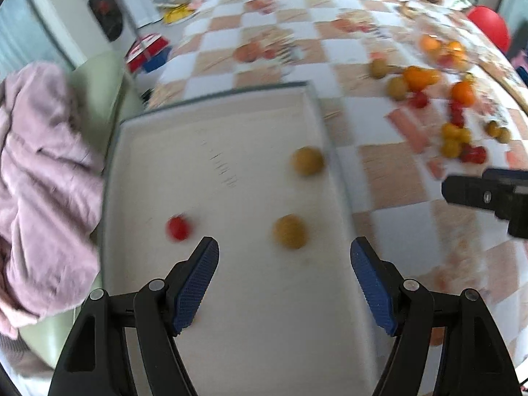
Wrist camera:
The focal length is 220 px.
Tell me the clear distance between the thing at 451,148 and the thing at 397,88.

6.9 cm.

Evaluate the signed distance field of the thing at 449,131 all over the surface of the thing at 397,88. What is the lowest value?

5.5 cm.

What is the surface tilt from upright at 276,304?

87°.

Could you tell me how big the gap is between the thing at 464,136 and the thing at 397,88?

7.5 cm.

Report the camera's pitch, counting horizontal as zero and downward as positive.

70°.

